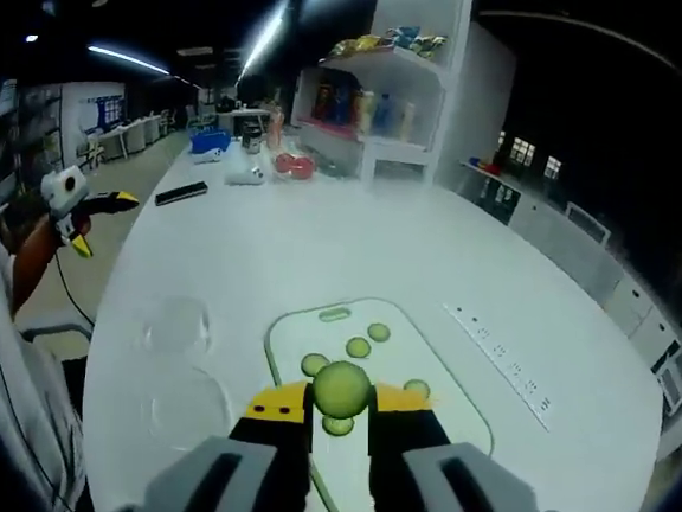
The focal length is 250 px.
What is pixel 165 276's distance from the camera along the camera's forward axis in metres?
0.340

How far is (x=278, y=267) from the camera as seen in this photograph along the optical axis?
0.407 metres

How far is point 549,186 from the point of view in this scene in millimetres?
2325

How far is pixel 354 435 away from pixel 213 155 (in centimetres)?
105.7

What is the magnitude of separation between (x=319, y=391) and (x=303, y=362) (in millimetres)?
176

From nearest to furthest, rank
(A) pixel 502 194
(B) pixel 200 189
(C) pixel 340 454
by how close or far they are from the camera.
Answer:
(C) pixel 340 454 → (B) pixel 200 189 → (A) pixel 502 194

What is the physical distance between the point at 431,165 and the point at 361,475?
3.580 feet

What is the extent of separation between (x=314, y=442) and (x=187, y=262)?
0.350m

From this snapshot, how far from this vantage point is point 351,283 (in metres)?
0.402

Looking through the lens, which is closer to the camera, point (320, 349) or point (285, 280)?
point (320, 349)

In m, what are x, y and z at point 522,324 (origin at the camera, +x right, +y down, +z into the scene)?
(0.344, 0.126, 0.369)

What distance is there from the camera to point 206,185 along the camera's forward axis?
2.084 ft

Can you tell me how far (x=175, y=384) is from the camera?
0.680ft

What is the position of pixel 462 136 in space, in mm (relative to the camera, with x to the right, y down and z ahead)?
(1373, -1370, 2377)

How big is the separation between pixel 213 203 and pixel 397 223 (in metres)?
0.476

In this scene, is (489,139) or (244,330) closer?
(244,330)

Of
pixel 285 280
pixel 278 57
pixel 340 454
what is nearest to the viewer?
pixel 340 454

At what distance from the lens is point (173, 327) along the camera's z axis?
268mm

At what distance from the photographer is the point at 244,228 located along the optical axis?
49.4cm

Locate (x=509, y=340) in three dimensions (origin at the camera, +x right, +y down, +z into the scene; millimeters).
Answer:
(284, 140, 333)

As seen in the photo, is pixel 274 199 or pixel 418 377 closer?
pixel 418 377

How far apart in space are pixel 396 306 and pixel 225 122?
5.747m

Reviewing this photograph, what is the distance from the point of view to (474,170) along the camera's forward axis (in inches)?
86.31
